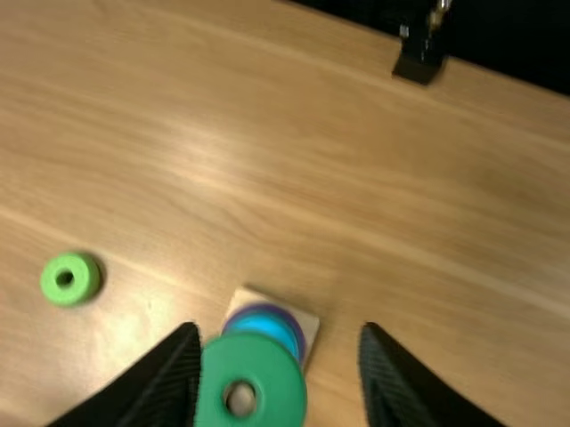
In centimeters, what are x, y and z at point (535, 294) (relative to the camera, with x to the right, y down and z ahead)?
(26.0, 8.1, 34.7)

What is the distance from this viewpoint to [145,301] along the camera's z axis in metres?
0.345

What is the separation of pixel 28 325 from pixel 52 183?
5.79 inches

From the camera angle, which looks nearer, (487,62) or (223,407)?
(223,407)

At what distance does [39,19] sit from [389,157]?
1.451 ft

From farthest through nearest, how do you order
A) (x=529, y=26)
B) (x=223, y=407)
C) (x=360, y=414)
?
(x=529, y=26), (x=360, y=414), (x=223, y=407)

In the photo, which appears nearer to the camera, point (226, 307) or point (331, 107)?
point (226, 307)

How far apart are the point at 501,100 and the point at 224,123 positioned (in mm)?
314

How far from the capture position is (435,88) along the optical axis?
391 mm

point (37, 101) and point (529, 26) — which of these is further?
point (37, 101)

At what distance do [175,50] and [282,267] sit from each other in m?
0.280

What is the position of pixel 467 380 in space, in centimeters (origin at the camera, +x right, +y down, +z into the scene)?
(18.2, 16.0, 33.1)

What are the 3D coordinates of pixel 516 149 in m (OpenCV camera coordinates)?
(0.261, -0.072, 0.377)

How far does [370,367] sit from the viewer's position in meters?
0.083

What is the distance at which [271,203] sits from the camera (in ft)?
1.198

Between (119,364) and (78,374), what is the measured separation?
4.0 centimetres

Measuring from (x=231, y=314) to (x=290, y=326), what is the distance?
65 mm

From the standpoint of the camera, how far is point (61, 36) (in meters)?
0.405

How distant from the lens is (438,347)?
1.105 ft

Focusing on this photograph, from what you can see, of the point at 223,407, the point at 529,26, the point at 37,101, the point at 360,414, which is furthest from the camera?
the point at 37,101

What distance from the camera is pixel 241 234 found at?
359 millimetres

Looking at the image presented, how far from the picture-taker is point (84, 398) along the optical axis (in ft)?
1.073

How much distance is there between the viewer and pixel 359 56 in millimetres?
399
